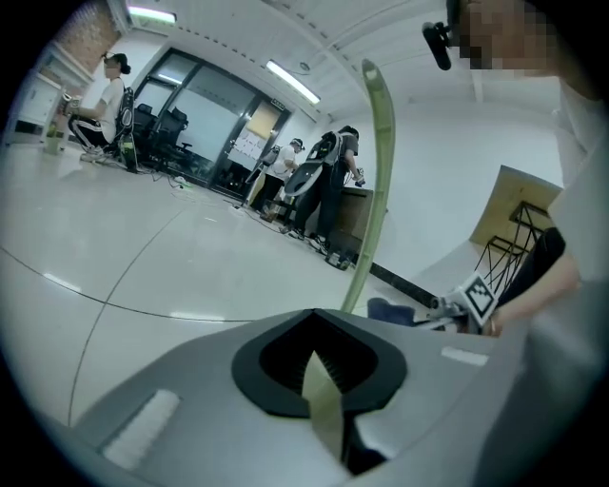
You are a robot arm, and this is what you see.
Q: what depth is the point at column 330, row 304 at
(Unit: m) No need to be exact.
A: Depth: 0.45 m.
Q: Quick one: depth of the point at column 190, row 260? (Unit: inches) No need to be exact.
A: It's about 12 in away.
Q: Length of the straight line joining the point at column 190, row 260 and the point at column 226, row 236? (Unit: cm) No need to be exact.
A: They're about 31 cm apart.
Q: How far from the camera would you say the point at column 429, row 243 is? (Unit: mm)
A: 1137 mm or so.
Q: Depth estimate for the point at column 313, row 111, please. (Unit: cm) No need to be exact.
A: Its depth is about 284 cm.
